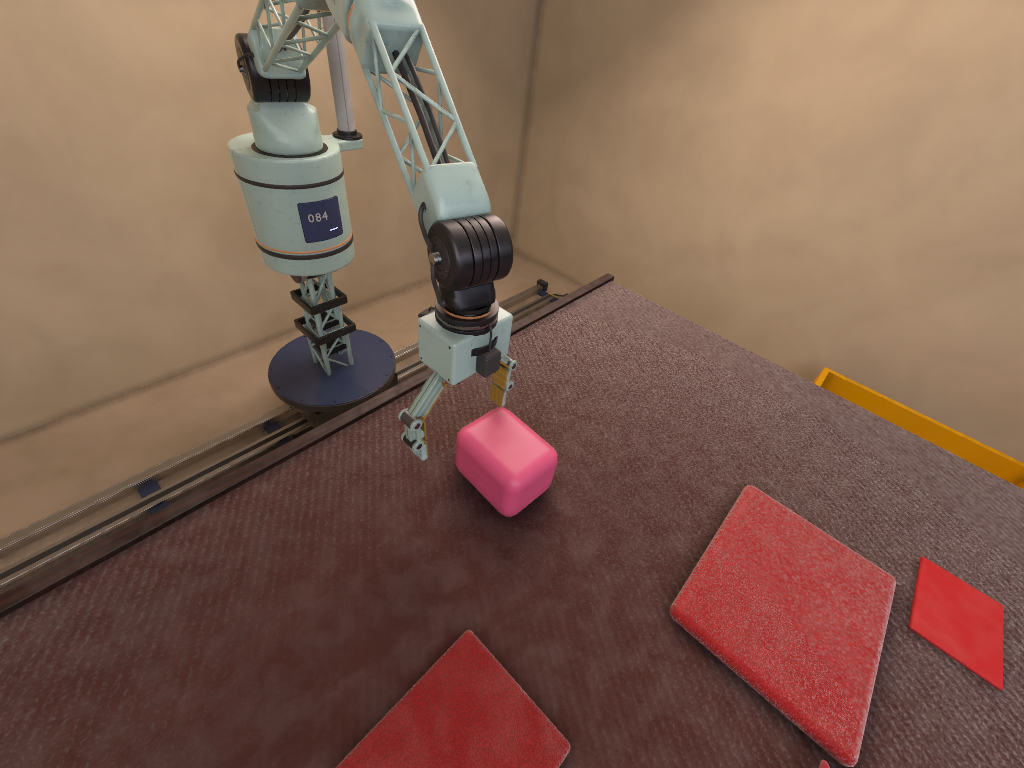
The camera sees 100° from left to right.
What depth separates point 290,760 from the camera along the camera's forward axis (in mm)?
528

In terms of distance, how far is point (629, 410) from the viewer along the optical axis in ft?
3.44

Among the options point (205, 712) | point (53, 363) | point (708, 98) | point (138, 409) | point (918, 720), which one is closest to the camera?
point (205, 712)

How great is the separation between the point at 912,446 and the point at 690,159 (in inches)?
67.20

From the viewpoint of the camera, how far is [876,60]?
1.60 metres

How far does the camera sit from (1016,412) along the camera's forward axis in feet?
5.80

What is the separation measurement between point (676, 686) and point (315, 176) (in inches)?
55.34

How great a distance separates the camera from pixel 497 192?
287.5 centimetres

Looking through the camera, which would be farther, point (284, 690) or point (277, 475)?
point (277, 475)

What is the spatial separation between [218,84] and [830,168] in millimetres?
2433

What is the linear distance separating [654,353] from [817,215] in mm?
1362

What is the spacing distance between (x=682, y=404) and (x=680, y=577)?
0.46 m

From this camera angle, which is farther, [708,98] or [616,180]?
[616,180]

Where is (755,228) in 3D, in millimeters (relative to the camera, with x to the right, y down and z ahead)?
(1200, -766, 2116)

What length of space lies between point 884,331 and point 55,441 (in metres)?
3.50

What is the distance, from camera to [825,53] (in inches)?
66.29

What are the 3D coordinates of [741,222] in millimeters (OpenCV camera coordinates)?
(1147, -807, 2147)

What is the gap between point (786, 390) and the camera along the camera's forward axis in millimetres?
1176

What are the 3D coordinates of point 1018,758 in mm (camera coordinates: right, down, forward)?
(726, 536, 615)

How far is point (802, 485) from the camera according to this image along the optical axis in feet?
3.08

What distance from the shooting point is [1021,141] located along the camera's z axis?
1.46 m

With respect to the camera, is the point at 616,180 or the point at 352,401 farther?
the point at 616,180

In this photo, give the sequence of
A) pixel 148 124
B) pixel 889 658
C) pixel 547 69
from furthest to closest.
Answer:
pixel 547 69
pixel 148 124
pixel 889 658
